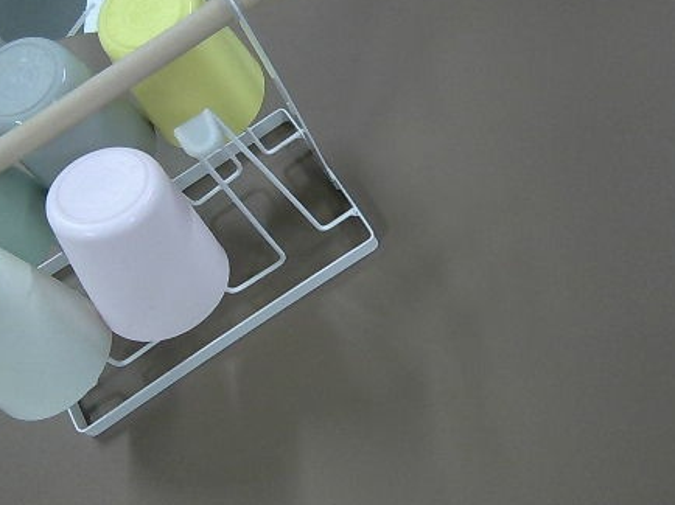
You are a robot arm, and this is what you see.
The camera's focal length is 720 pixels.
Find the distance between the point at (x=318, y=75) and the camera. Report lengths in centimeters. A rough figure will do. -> 54 centimeters
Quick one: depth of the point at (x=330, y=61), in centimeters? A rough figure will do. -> 55 centimeters
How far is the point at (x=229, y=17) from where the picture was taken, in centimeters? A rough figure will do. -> 35 centimeters
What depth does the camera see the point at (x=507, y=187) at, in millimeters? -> 467 millimeters
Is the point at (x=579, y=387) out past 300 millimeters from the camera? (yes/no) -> Yes
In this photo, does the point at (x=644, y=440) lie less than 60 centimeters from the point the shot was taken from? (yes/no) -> Yes
